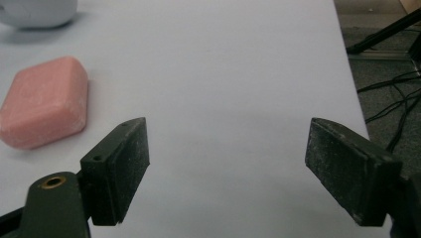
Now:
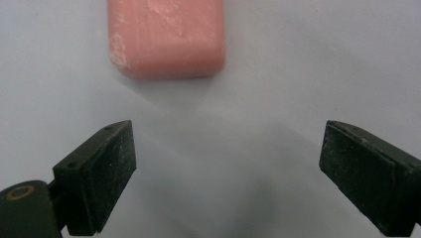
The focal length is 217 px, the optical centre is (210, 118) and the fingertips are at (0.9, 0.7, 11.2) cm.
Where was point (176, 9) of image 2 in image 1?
[39, 93]
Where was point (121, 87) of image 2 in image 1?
[11, 161]
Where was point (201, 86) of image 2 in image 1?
[72, 142]
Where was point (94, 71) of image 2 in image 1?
out of view
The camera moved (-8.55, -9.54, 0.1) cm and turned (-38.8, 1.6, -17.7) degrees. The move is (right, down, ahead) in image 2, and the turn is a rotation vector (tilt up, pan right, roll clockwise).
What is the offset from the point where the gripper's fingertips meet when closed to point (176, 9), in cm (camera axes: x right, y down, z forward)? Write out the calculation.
In image 1: (39, 93)
Lens distortion: small
With the camera's turn undone = (39, 93) rotated by (38.8, -1.6, 17.7) degrees = (-19, -208)
Disparity in y = -208 - 9 = -217 px
Pixels from centre = -208 - 118 = -326 px
Depth = (focal length * move down - pixels from centre * move ahead) / disparity = (217 * (-9.54) - (-326) * 0.1) / (-217) = (-2070.18 - (-32.6)) / (-217) = -2037.58 / (-217) = 9.4 cm
Right of the camera = (x - centre x) * depth / focal length = (176 - 210) * 9.4 / 217 = -1.5 cm
Down from the camera = (y - centre y) * depth / focal length = (9 - 118) * 9.4 / 217 = -4.7 cm
Offset = (right, down, depth) - fingertips = (-1.5, -4.7, 9.4) - (0.9, 0.7, 11.2) = (-2.4, -5.4, -1.8) cm
Would the fingertips close on that exact spot? no
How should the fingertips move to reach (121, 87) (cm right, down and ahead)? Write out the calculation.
In image 1: (11, 161)
Lens distortion: small
With the camera's turn undone = (11, 161) rotated by (38.8, -1.6, 17.7) degrees = (-27, -82)
Disparity in y = -82 - 87 = -169 px
Pixels from centre = -82 - 118 = -200 px
Depth = (focal length * move down - pixels from centre * move ahead) / disparity = (217 * (-9.54) - (-200) * 0.1) / (-169) = (-2070.18 - (-20)) / (-169) = -2050.18 / (-169) = 12.1 cm
Right of the camera = (x - centre x) * depth / focal length = (121 - 210) * 12.1 / 217 = -5.0 cm
Down from the camera = (y - centre y) * depth / focal length = (87 - 118) * 12.1 / 217 = -1.7 cm
Offset = (right, down, depth) - fingertips = (-5.0, -1.7, 12.1) - (0.9, 0.7, 11.2) = (-5.9, -2.4, 0.9) cm
Would the fingertips close on that exact spot? no
